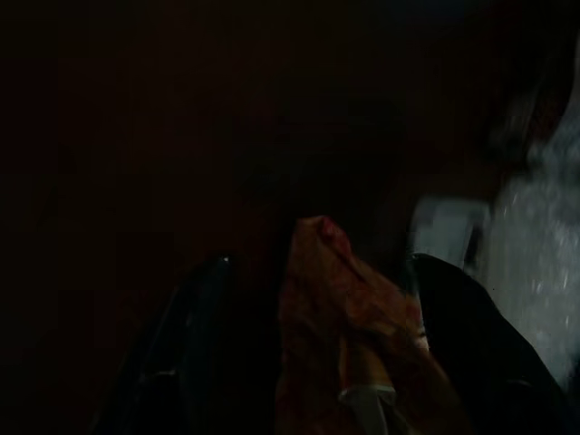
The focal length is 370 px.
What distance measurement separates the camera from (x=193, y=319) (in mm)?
80

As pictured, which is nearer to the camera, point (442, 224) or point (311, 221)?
point (311, 221)

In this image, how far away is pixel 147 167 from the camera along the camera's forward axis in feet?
0.321

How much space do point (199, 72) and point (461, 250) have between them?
15.4cm

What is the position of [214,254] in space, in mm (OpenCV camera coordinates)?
(-25, 14, 117)

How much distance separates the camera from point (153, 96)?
0.094m

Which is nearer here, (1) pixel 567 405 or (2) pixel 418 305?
(1) pixel 567 405

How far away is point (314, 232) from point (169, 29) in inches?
2.88

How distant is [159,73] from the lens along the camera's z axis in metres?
0.093

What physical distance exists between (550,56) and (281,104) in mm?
154

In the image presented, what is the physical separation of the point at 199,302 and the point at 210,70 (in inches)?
2.46

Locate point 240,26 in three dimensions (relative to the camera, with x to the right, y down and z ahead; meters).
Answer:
(-0.014, -0.052, 0.102)

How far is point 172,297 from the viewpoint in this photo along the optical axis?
84 millimetres

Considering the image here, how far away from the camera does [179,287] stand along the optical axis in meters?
0.088

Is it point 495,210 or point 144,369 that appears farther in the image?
point 495,210

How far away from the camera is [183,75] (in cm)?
9.6

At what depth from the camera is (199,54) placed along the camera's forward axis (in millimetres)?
97
